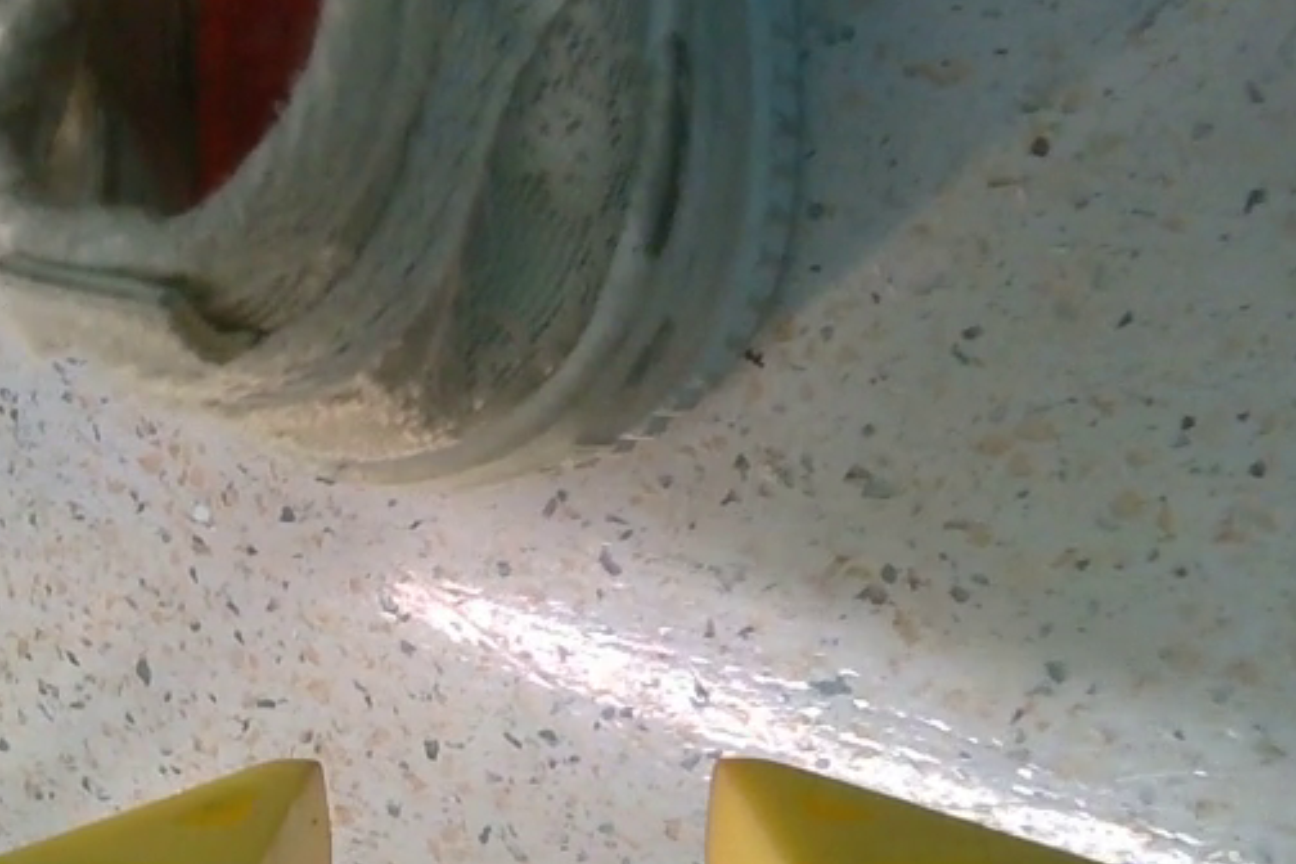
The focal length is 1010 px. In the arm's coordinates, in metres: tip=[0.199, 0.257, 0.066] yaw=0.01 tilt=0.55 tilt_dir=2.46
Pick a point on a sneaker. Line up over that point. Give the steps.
Sneaker: at (363, 132)
Where the gripper would land: (683, 638)
Error right in the image ≈ -0.001 m
Error up in the image ≈ 0.058 m
Image right, in the arm's axes = (cos(yaw), sin(yaw)) = (cos(0.01), sin(0.01)) = (1.000, 0.010)
Image up, in the arm's axes = (-sin(yaw), cos(yaw)) = (-0.010, 1.000)
Move = error right * image right + error up * image up = -0.001 * (1.000, 0.010) + 0.058 * (-0.010, 1.000) = (-0.002, 0.058) m
New position = tip + move = (0.199, 0.257) + (-0.002, 0.058) = (0.197, 0.315) m
Length of the move = sqrt((-0.002)^2 + 0.058^2) = 0.058 m
Lined up already (within 0.02 m)? 0.058 >= 0.02, so no
